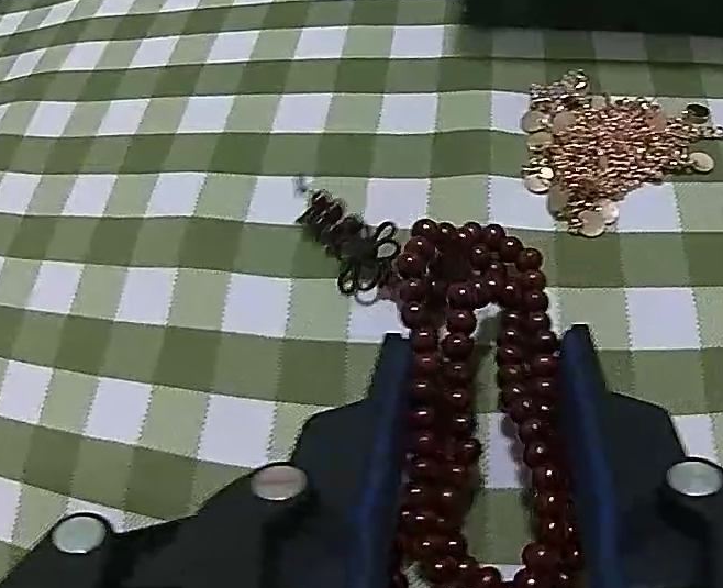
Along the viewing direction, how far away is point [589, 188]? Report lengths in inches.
approx. 5.7 inches
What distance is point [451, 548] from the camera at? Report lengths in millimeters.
approx. 109 millimeters
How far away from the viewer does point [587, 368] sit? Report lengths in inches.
approx. 4.0 inches
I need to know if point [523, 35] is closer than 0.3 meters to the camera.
yes
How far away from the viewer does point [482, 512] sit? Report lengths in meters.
approx. 0.117 meters
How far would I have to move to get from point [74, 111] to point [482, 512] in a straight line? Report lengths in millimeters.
approx. 166 millimeters
